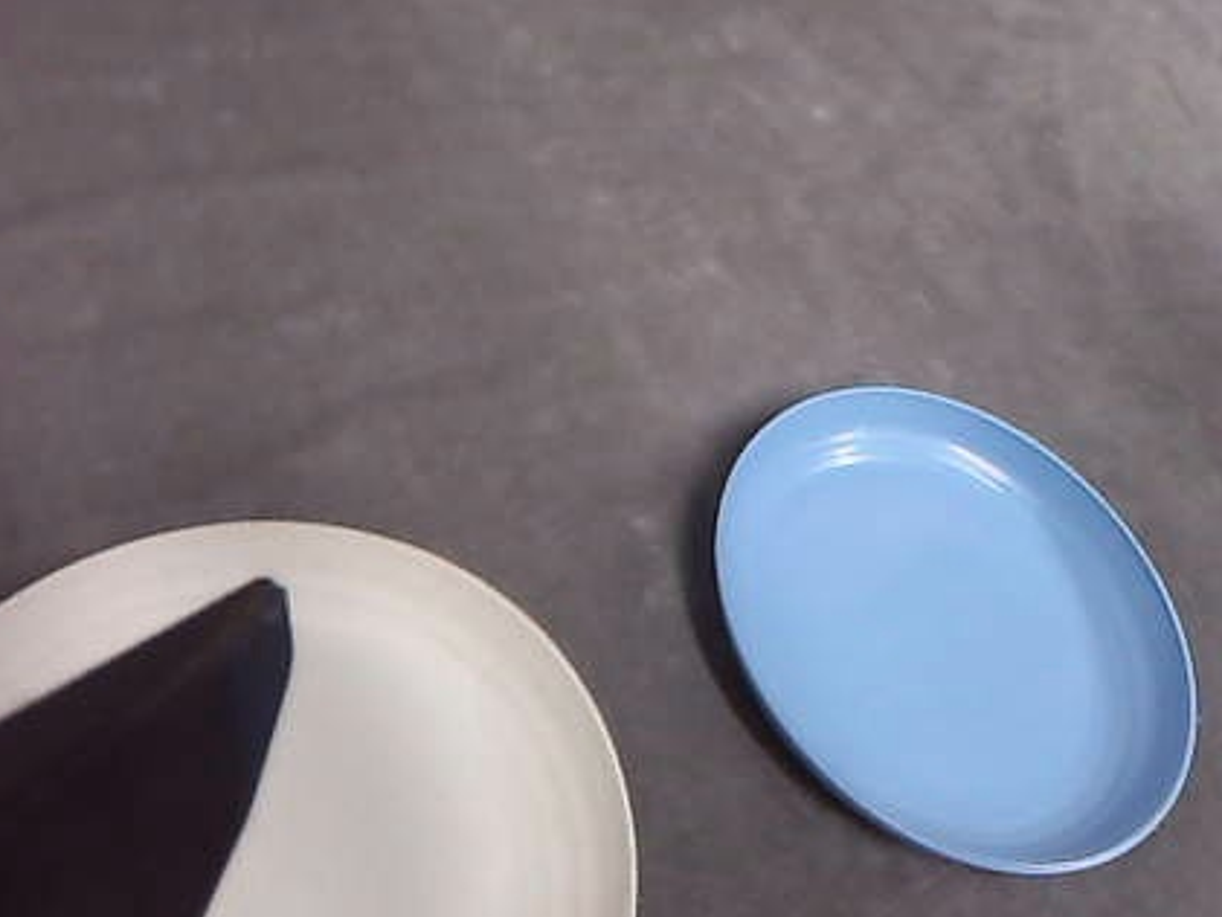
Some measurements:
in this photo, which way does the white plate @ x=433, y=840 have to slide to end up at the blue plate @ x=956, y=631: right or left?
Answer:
right
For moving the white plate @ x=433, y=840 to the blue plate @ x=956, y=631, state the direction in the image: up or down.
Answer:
up
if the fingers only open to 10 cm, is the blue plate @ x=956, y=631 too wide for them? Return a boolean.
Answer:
true
